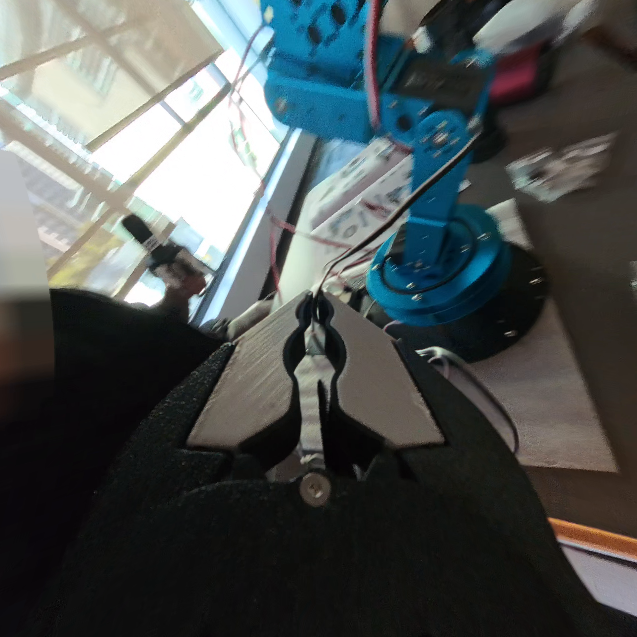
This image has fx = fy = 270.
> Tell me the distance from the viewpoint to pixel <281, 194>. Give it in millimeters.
2888
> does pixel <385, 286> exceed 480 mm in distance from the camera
Nope.
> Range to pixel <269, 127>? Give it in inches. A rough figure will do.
139
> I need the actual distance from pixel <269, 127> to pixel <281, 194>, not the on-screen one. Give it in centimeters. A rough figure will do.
136
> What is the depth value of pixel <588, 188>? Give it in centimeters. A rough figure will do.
27
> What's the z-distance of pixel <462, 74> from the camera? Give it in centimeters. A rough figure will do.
13
